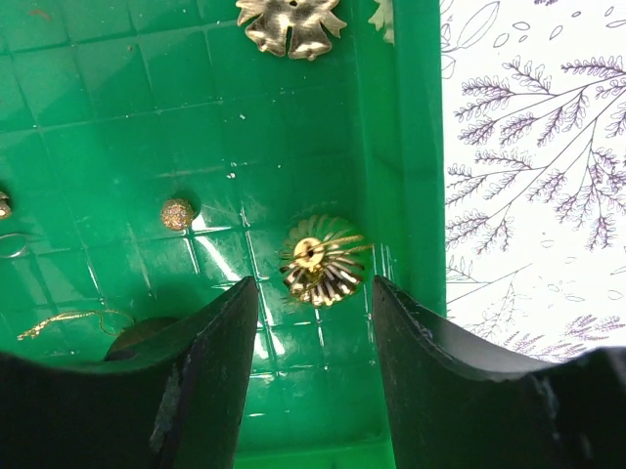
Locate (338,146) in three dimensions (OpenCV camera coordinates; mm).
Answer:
(9, -39, 161)

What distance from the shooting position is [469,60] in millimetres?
153

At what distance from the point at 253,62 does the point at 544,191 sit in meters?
0.139

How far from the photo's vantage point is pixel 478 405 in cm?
5.2

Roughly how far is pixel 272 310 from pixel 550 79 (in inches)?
6.24

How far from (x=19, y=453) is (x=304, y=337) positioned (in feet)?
0.532

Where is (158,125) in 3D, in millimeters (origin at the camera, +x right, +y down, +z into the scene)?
(-65, -47, 158)

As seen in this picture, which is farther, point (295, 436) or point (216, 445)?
point (295, 436)

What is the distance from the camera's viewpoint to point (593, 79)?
15.6 cm

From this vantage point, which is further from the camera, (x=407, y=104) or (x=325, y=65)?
(x=325, y=65)

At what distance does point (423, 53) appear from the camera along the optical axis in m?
0.095

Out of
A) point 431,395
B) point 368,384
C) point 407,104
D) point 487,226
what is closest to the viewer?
point 431,395

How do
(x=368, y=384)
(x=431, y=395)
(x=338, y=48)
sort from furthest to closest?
1. (x=368, y=384)
2. (x=338, y=48)
3. (x=431, y=395)

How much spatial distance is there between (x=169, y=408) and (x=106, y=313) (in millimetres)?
150

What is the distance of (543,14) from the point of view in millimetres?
148

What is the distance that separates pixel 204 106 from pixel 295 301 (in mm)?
97

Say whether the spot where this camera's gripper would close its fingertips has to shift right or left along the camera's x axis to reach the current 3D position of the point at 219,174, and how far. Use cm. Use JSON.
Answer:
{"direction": "left", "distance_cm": 4.0}

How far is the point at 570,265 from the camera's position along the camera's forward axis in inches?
7.31

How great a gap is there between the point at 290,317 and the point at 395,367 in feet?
0.303

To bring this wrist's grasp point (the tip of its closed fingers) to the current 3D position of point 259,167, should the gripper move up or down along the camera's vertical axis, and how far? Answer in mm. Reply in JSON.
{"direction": "up", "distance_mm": 50}

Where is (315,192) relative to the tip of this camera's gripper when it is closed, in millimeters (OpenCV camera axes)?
(1, -39, 19)

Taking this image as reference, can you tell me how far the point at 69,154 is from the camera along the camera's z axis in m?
0.161

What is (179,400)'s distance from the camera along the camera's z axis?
0.220 feet

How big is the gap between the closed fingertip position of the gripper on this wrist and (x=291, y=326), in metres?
0.051

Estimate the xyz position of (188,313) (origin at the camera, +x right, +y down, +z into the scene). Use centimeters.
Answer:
(-6.4, 3.7, 18.9)

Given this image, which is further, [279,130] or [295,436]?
[295,436]

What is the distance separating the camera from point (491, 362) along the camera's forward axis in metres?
0.067
